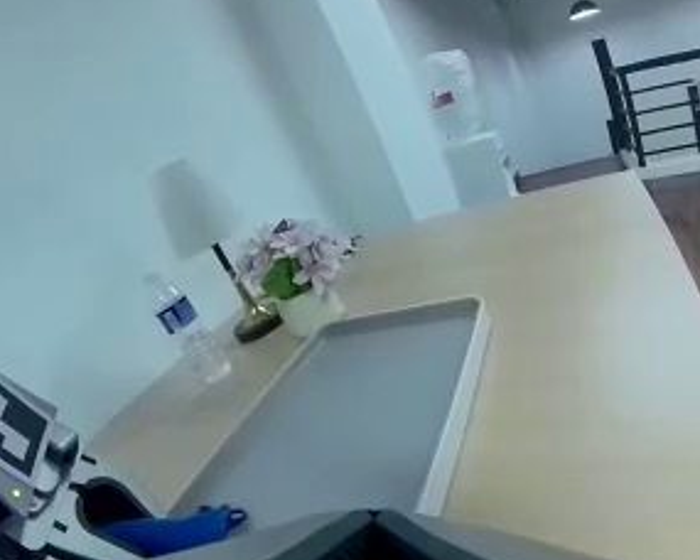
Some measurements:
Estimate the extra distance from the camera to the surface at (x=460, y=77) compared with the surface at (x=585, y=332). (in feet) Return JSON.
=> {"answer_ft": 4.7}
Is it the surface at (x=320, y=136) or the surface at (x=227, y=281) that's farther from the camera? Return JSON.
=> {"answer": "surface at (x=320, y=136)"}
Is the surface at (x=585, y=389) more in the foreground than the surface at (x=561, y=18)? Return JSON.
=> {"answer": true}
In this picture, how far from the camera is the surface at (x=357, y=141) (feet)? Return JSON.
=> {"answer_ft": 4.6}
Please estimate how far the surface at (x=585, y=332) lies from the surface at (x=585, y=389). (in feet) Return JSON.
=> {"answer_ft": 0.3}
